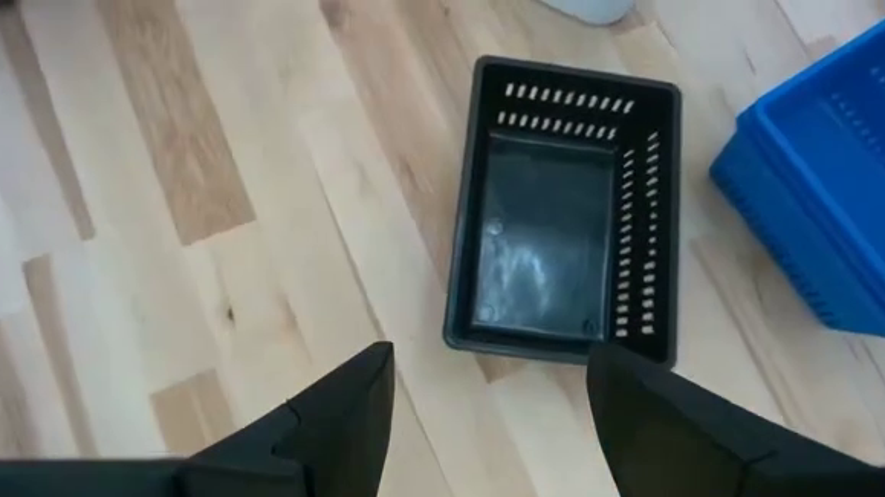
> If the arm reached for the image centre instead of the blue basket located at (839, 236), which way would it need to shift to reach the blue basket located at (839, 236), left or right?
right
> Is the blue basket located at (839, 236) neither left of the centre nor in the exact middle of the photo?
yes
